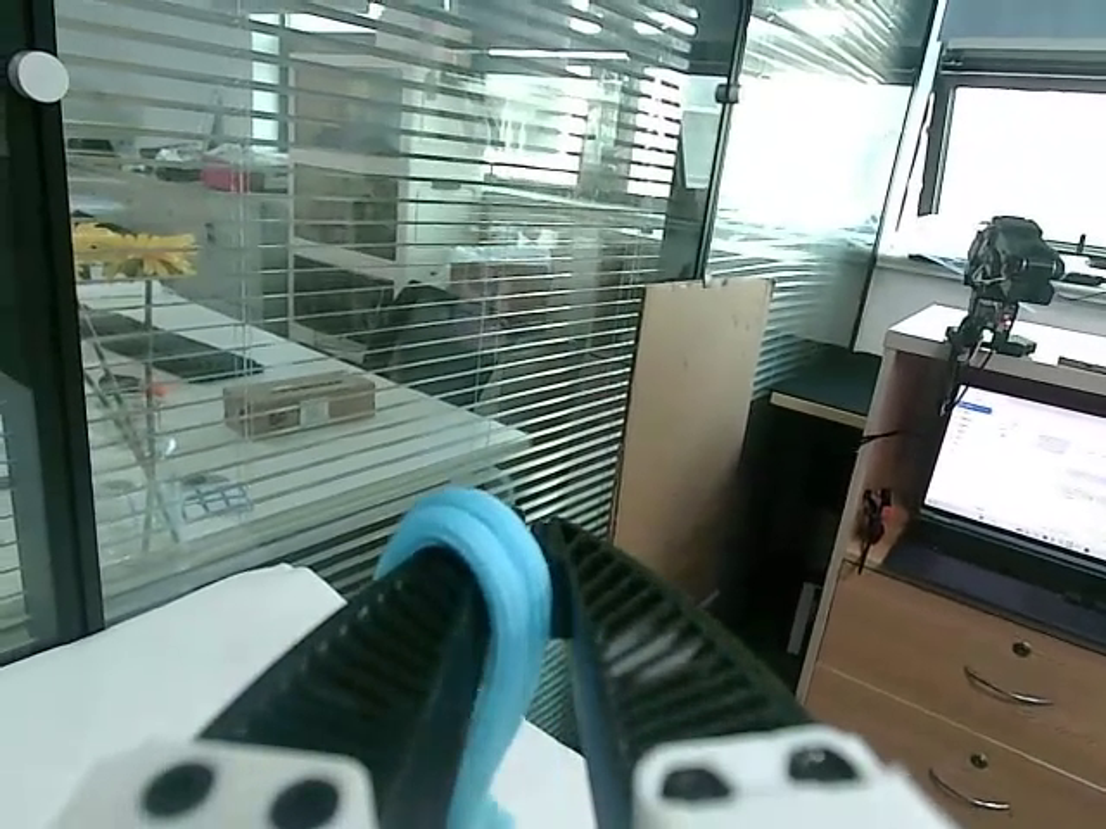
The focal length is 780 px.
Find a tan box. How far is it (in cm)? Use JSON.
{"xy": [279, 406], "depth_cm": 80.4}
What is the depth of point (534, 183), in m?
1.021
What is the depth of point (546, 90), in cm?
99.5
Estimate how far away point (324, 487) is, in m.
0.869
